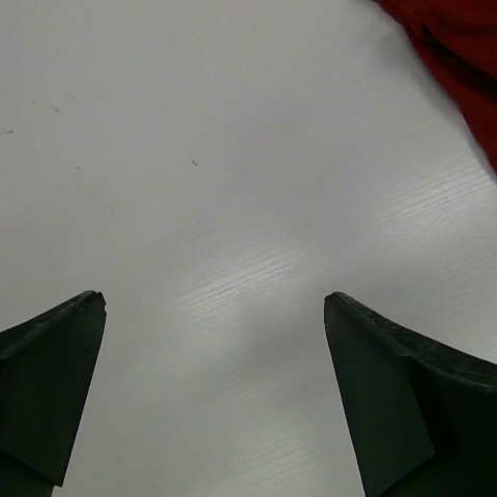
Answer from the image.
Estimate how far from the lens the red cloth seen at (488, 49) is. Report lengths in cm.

29.0

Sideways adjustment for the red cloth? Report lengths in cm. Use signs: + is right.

+19.5

